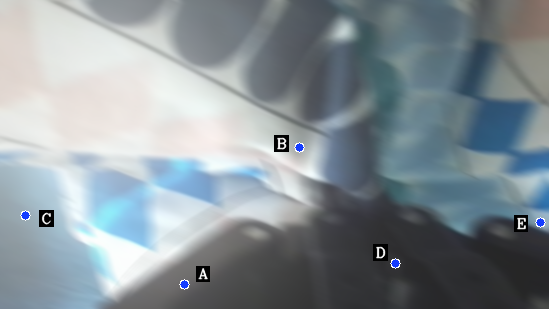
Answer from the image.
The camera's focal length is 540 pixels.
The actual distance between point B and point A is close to 48 mm.
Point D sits 124 mm from the camera.
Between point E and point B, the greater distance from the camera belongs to point E.
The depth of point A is 103 mm.
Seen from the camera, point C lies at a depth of 495 mm.
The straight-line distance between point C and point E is 440 mm.
